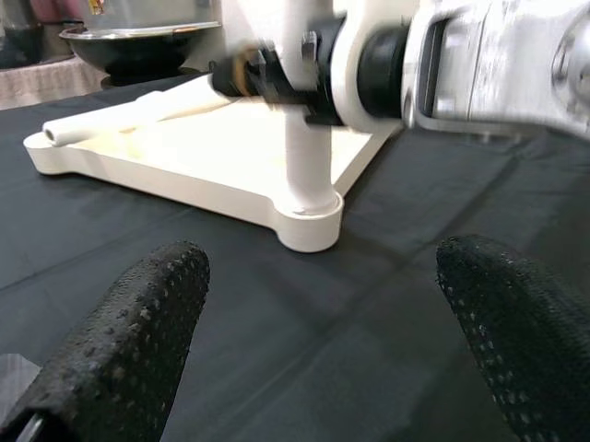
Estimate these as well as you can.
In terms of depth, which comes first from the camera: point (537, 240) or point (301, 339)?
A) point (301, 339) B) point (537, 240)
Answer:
A
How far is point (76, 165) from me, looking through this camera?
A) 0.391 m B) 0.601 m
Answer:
A
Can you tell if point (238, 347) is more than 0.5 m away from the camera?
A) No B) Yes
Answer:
A
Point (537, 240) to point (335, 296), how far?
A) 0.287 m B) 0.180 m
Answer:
B
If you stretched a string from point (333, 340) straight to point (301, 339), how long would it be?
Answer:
0.019 m
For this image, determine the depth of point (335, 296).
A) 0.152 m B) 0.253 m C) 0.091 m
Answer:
B
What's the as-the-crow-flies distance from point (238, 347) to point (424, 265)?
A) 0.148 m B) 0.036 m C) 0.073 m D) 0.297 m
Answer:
A
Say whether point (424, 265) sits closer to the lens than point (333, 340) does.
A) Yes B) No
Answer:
B
